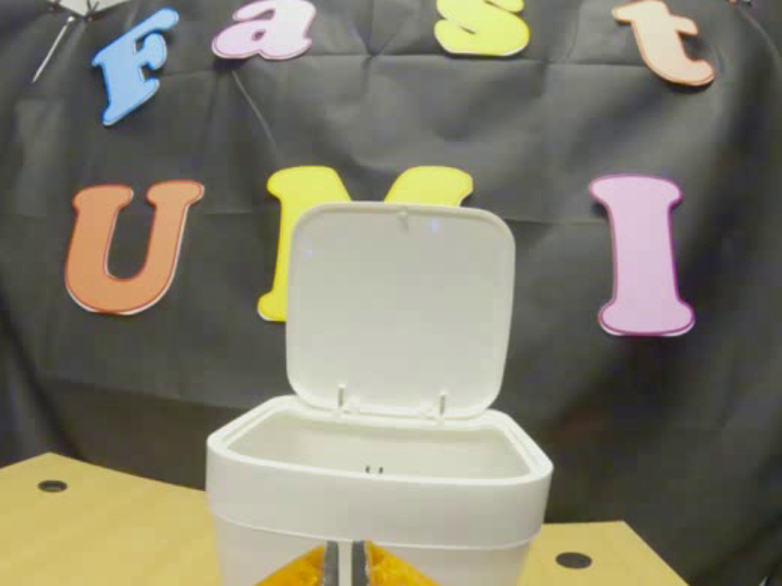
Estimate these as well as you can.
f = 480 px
Side to side, the width of the lid is about 192 mm.
